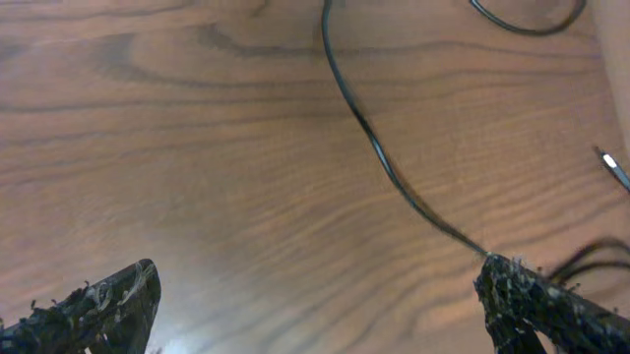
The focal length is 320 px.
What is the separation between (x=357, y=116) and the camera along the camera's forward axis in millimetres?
272

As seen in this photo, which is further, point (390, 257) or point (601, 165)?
point (601, 165)

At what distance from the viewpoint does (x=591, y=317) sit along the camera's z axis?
61 millimetres

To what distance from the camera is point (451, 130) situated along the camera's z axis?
0.950 feet

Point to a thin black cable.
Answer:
(369, 133)

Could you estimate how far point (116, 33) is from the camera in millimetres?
238

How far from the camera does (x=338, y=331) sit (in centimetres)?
25.6

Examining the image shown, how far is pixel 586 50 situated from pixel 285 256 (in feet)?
1.211

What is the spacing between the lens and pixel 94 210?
0.227 metres

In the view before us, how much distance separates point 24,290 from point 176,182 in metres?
0.122

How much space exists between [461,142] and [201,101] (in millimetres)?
228

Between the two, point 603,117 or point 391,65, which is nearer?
point 391,65

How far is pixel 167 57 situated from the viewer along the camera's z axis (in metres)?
0.245

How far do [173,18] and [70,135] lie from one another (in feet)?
0.382

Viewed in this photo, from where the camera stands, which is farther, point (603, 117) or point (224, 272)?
point (603, 117)

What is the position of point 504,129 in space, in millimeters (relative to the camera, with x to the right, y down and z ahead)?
(183, -44, 301)

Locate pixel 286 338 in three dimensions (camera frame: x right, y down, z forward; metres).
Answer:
(-0.019, 0.127, 0.247)

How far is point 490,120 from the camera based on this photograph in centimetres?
29.9
